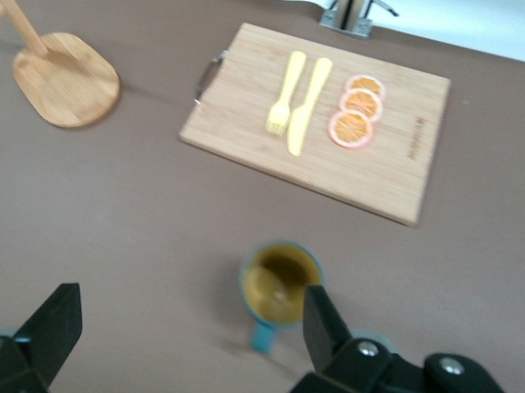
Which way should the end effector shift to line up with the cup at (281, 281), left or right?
Right.
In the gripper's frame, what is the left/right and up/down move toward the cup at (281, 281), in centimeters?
Right: 8.3 centimetres, then down: 9.1 centimetres.
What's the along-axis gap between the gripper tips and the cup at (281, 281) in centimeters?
24.8 centimetres.
